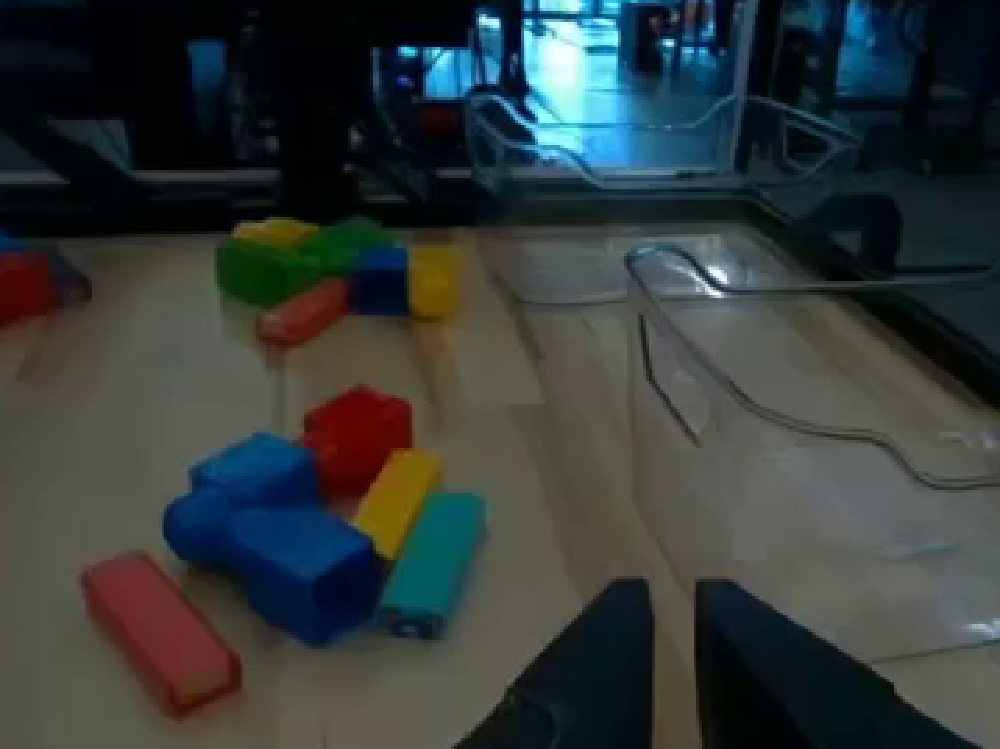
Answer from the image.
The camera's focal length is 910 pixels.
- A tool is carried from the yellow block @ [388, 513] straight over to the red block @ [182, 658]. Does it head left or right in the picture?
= left
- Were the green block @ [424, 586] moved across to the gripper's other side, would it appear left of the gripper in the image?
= no
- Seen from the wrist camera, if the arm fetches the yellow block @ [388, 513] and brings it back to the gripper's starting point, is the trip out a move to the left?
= yes
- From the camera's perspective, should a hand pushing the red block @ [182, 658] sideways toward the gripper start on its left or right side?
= left
